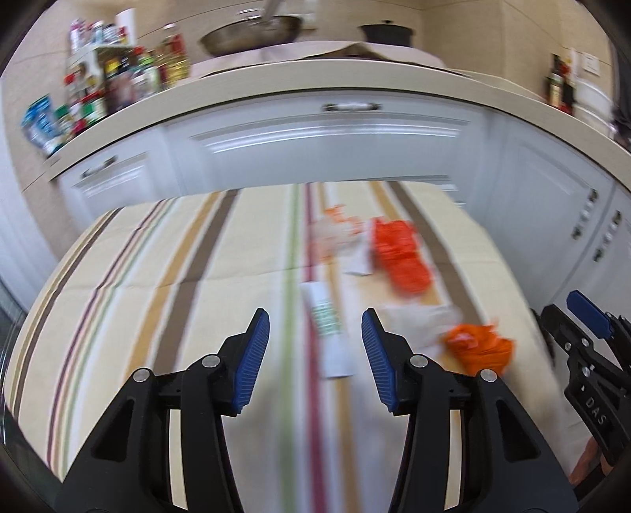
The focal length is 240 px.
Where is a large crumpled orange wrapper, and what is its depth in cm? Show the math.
Location: (400, 256)
Edges: (385, 221), (413, 295)
Size in pixels = √((413 − 385)² + (295 − 221)²) = 79 px
Real size ≈ 7.3 cm
Distance from the camera = focal length × real size ÷ size in pixels = 240 × 7.3 ÷ 79 = 22.2 cm
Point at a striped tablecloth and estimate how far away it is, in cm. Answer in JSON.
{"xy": [157, 276], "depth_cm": 26.2}
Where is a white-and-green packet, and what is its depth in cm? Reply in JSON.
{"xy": [329, 328], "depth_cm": 19.2}
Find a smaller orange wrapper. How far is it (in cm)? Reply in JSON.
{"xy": [479, 345], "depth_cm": 14.5}
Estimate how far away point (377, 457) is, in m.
0.120
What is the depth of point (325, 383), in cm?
16.7
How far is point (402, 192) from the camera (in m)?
0.377
